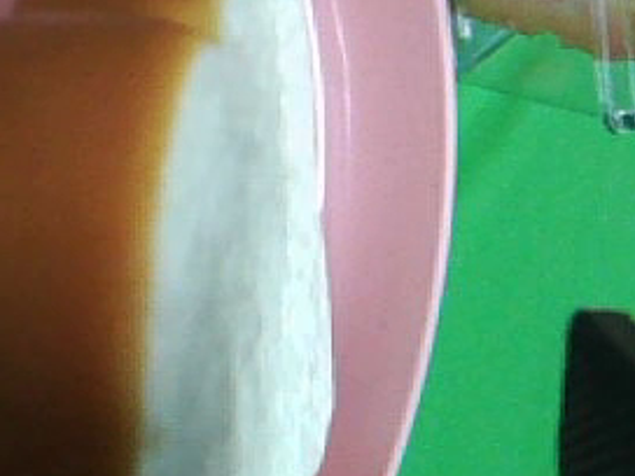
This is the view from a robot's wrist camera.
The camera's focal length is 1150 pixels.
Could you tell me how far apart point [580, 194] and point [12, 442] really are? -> The 3D distance between point [580, 194] and point [12, 442] comes to 0.297 meters.
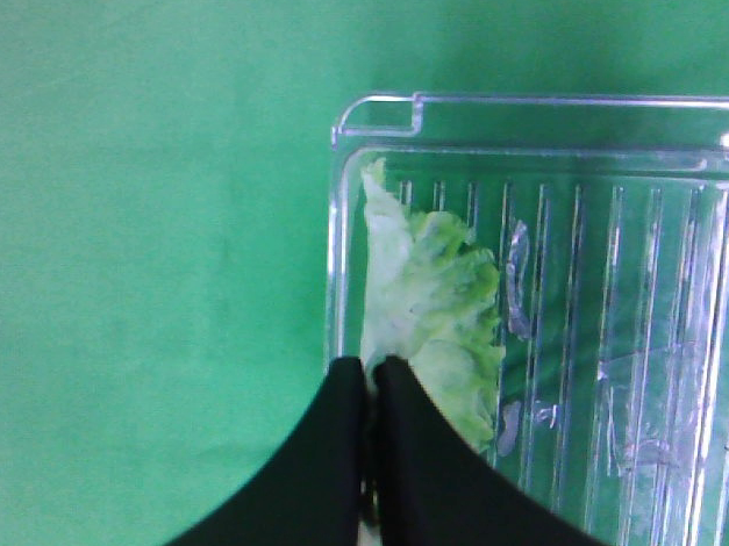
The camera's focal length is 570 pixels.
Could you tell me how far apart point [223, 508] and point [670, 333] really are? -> The 3D distance between point [223, 508] and point [670, 333] comes to 0.162 meters.
